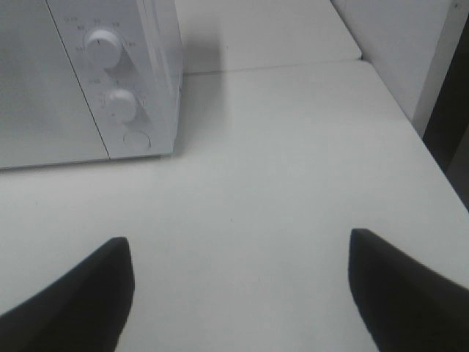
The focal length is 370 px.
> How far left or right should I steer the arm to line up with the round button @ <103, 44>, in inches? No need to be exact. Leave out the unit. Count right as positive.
-5
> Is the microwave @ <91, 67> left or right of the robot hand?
left
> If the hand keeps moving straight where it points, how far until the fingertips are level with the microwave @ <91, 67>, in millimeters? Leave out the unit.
354
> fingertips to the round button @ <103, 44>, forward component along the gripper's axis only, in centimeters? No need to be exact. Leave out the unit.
33
